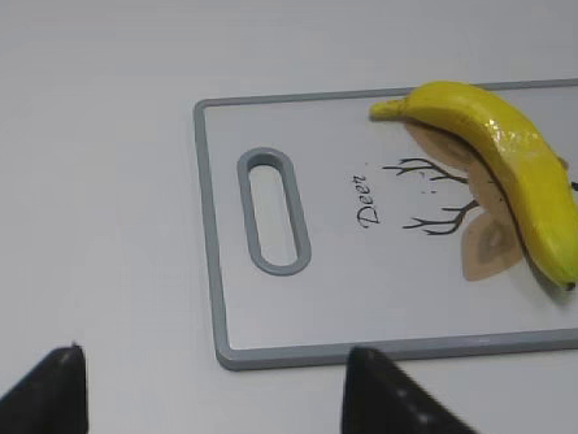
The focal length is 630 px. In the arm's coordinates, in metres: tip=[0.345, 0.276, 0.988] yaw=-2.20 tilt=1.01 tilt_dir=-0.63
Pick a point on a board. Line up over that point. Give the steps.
Board: at (225, 325)
Where the gripper would land: below the image
Error right in the image ≈ 0.011 m
Error up in the image ≈ 0.136 m
Image right, in the arm's axes = (cos(yaw), sin(yaw)) = (cos(-2.20), sin(-2.20)) = (-0.589, -0.808)
Image up, in the arm's axes = (-sin(yaw), cos(yaw)) = (0.808, -0.589)
Move = error right * image right + error up * image up = 0.011 * (-0.589, -0.808) + 0.136 * (0.808, -0.589) = (0.103, -0.089) m
New position = tip + move = (0.345, 0.276) + (0.103, -0.089) = (0.448, 0.187) m
Length of the move = sqrt(0.103^2 + (-0.089)^2) = 0.136 m
Lined up already (within 0.02 m)? 0.136 >= 0.02, so no
